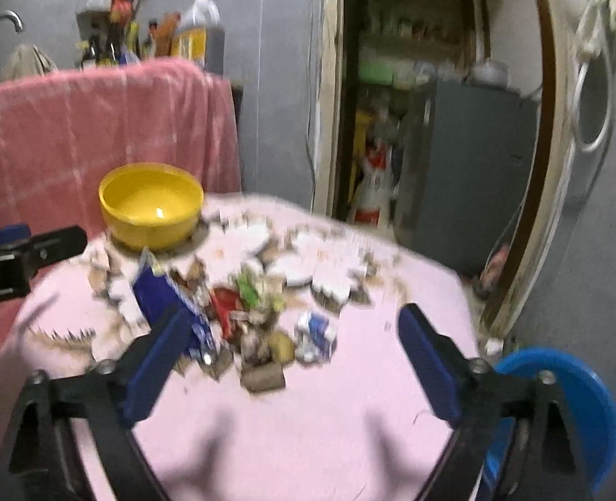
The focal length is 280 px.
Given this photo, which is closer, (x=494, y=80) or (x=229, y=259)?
(x=229, y=259)

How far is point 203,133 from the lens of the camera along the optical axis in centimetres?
49.6

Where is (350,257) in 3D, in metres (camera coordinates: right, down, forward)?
(0.049, 0.008, 0.317)

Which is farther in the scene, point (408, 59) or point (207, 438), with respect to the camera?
point (408, 59)

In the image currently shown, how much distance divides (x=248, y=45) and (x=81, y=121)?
0.53m

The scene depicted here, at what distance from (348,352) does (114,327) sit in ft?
0.67

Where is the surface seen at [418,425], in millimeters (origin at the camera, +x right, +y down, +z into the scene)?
(81, 127, 161)

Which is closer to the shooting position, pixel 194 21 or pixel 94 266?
pixel 94 266

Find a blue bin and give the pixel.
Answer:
(591, 412)

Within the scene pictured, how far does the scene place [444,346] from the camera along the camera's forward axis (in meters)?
0.08

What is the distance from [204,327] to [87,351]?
0.11 metres

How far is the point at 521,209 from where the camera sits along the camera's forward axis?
0.91 metres

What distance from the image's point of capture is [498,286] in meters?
0.86

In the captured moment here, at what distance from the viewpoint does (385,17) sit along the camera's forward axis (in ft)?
4.43

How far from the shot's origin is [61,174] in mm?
227

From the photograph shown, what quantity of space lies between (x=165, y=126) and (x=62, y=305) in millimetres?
333

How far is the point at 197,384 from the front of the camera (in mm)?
175

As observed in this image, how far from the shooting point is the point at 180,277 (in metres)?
0.25
